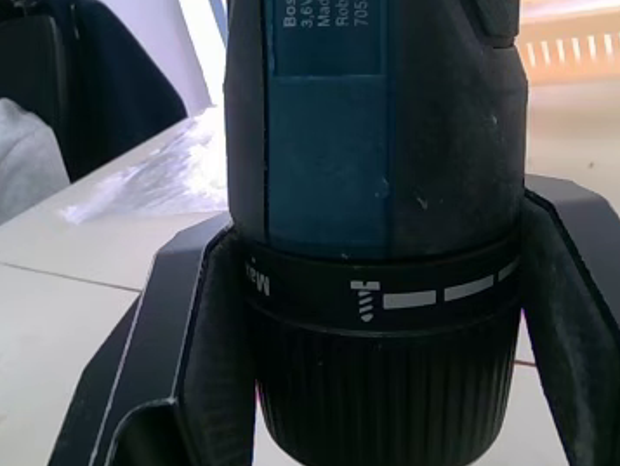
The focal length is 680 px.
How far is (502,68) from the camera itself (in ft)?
0.239

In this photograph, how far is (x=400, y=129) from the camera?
70mm

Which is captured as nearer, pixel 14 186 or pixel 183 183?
pixel 183 183

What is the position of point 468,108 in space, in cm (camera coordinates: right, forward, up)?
(1.7, 7.1, 1.3)

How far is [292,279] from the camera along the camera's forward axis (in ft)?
0.258

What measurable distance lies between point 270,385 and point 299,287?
1.8 centimetres

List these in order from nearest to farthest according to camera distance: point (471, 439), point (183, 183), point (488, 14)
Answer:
point (488, 14) < point (471, 439) < point (183, 183)

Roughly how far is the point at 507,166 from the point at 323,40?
0.026 metres

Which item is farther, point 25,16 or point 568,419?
point 25,16

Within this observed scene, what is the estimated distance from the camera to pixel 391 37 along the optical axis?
0.068 m

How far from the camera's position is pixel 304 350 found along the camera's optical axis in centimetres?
8.1

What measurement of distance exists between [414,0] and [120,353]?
0.046m

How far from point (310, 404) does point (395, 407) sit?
0.010 meters

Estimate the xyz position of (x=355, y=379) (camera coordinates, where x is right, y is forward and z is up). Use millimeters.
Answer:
(5, 81, -17)

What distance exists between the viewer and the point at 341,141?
72 millimetres

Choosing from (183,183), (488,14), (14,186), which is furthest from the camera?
(14,186)

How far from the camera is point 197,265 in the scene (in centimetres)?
7.7

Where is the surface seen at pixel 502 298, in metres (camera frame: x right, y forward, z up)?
(0.023, 0.083, -0.008)

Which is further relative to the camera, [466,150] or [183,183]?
[183,183]

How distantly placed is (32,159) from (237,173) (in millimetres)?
847

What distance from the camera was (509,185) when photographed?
0.258ft

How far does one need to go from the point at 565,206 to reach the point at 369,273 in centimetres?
2.6

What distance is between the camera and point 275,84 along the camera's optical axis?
0.072 m
